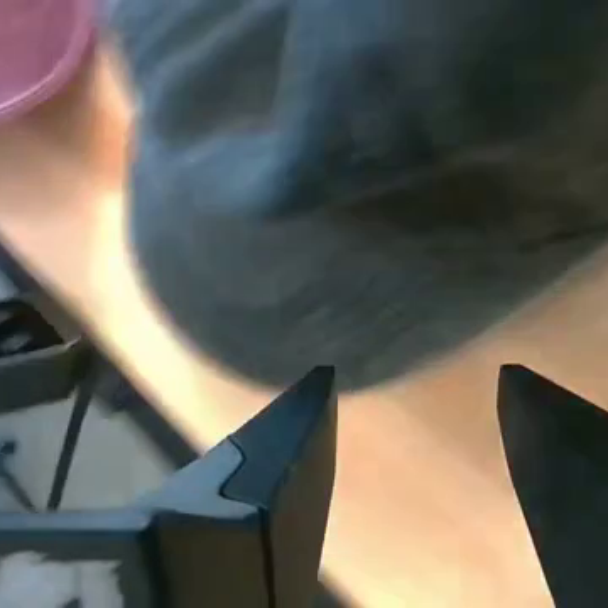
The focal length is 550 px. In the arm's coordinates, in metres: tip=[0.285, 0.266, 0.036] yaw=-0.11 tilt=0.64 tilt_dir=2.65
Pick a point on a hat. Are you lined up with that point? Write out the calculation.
Hat: at (402, 151)
Going straight down, the gripper lands at: (509, 359)
Offset right in the picture ≈ -0.019 m
Offset up in the picture ≈ 0.051 m
Picture right, in the arm's axes = (cos(yaw), sin(yaw)) = (cos(-0.11), sin(-0.11)) = (0.994, -0.110)
Picture up, in the arm's axes = (-sin(yaw), cos(yaw)) = (0.110, 0.994)
Move = offset right · picture right + offset up · picture up = -0.019 · (0.994, -0.110) + 0.051 · (0.110, 0.994) = (-0.013, 0.053) m
Goal = tip + move = (0.285, 0.266) + (-0.013, 0.053) = (0.272, 0.319) m
Length of the move = √((-0.013)² + 0.053²) = 0.055 m
Lined up (within 0.02 m)? 0.055 ≥ 0.02, so no
